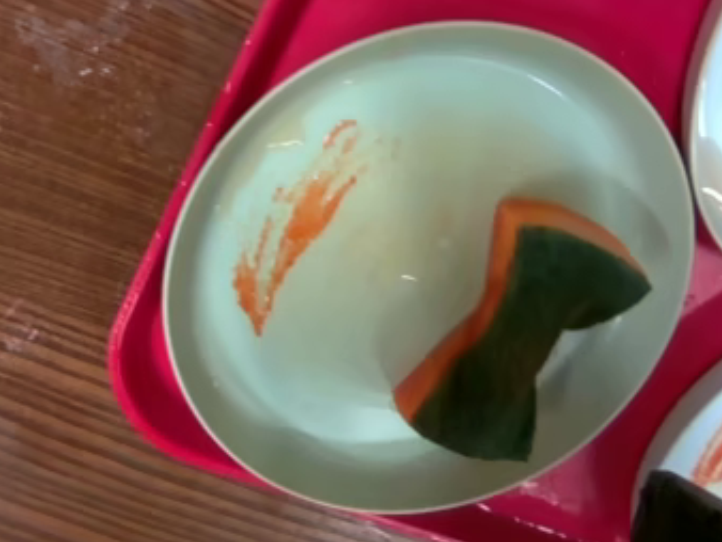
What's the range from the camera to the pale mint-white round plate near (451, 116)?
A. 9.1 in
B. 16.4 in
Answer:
A. 9.1 in
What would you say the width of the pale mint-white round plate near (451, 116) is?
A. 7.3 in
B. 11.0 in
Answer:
A. 7.3 in
